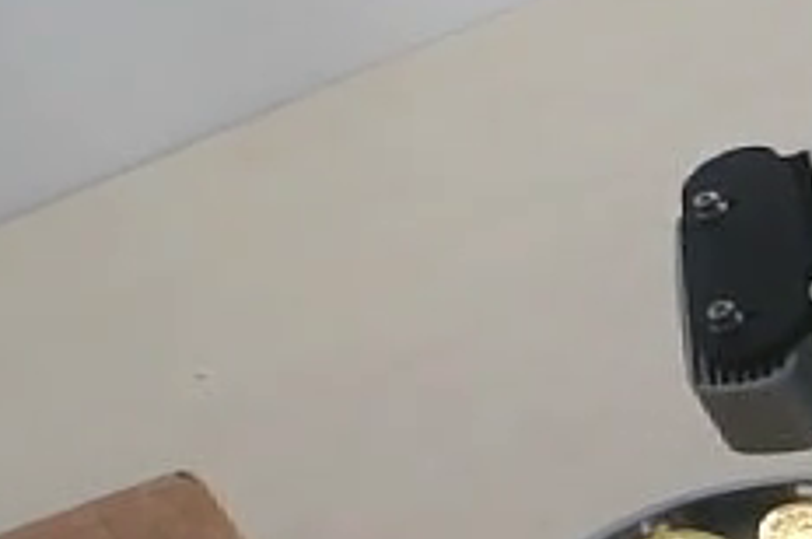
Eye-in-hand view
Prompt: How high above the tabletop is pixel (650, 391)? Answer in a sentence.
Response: It's 0.0 centimeters up.

